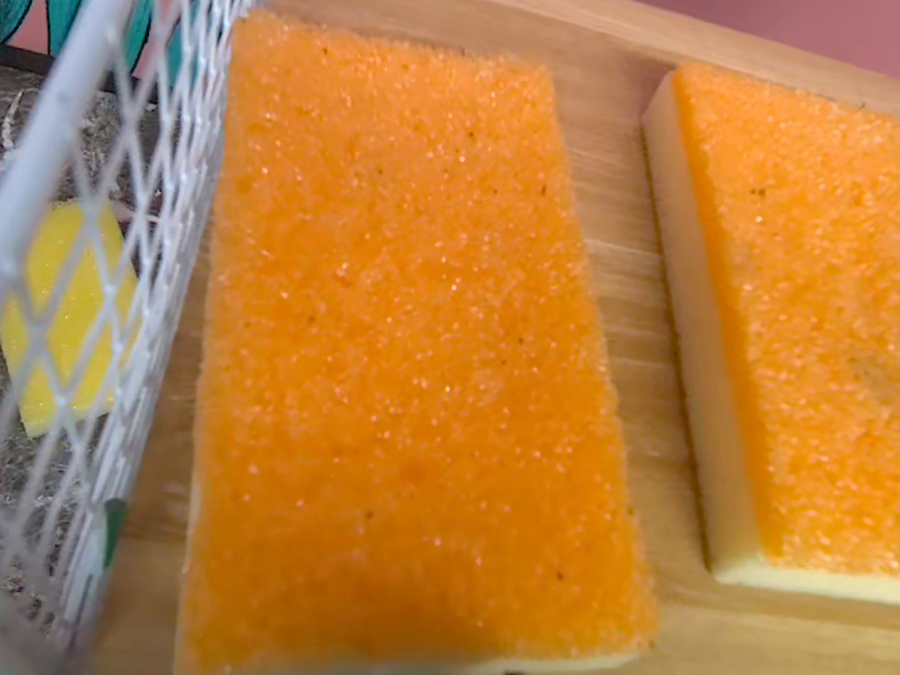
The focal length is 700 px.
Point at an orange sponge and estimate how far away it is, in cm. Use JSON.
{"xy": [412, 531], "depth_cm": 9.9}
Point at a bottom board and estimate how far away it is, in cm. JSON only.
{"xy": [763, 665], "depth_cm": 12.4}
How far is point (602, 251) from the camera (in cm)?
16.2
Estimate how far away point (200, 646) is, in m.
0.089
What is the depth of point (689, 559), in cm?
13.0
